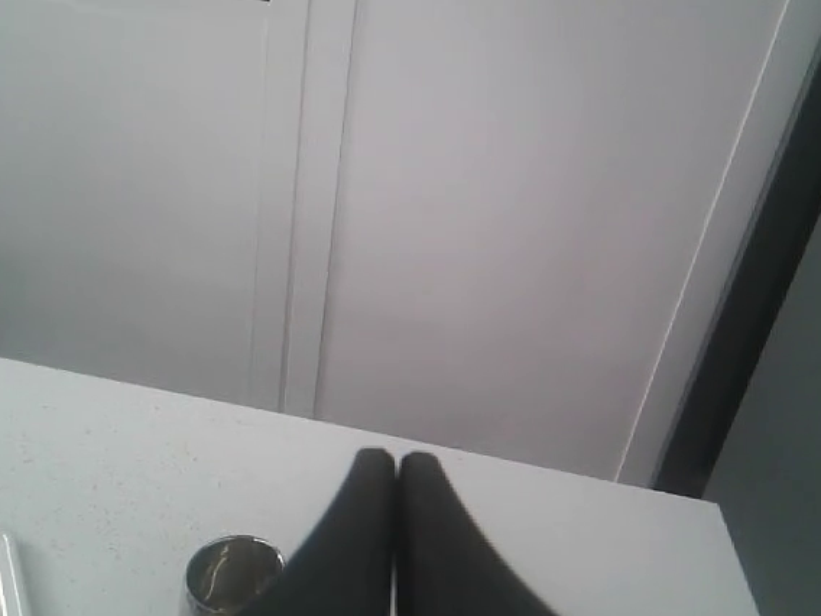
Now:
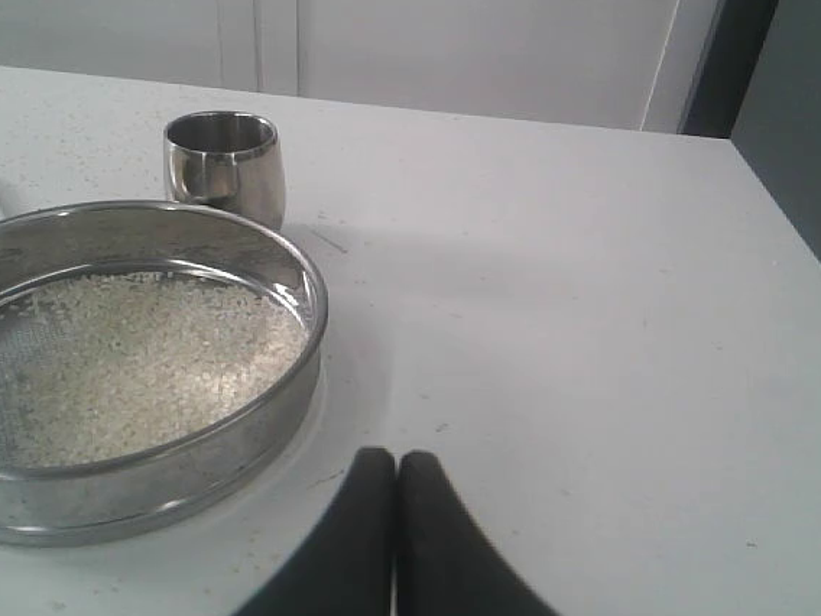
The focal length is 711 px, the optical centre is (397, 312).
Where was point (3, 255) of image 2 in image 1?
out of view
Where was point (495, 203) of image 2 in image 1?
hidden
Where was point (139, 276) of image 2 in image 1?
out of view
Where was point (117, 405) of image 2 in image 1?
out of view
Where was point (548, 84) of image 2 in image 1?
[552, 375]
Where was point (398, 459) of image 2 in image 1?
on the gripper
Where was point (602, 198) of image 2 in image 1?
[586, 591]
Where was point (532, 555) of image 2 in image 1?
out of view
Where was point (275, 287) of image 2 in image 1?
out of view
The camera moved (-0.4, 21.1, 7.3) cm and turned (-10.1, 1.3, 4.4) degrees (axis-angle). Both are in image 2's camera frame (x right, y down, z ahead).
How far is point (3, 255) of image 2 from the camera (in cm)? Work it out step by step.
In image 1: out of view, so can't triangulate
Estimated depth ~ 40.1 cm
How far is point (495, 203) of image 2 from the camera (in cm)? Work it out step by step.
In image 1: hidden, so can't triangulate
Estimated depth ~ 57.1 cm
